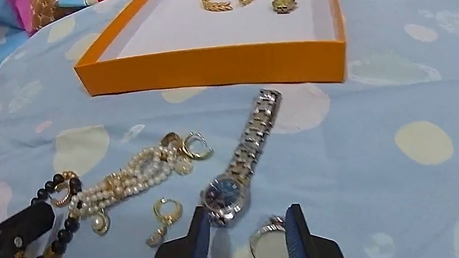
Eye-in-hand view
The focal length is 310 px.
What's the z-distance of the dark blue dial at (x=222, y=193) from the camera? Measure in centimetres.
I'd say 15.2 cm.
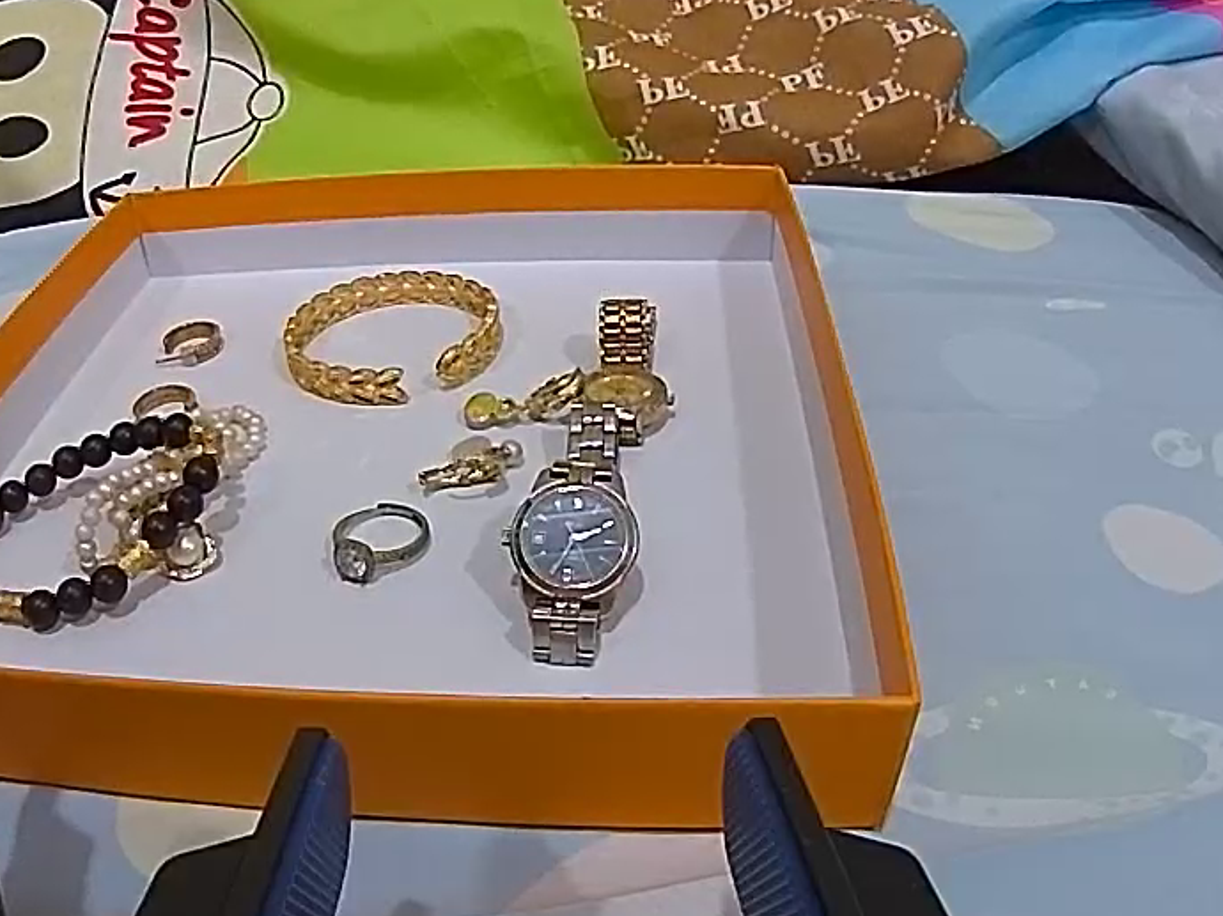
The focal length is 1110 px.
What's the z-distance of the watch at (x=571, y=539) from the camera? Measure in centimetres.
I'd say 20.7 cm.
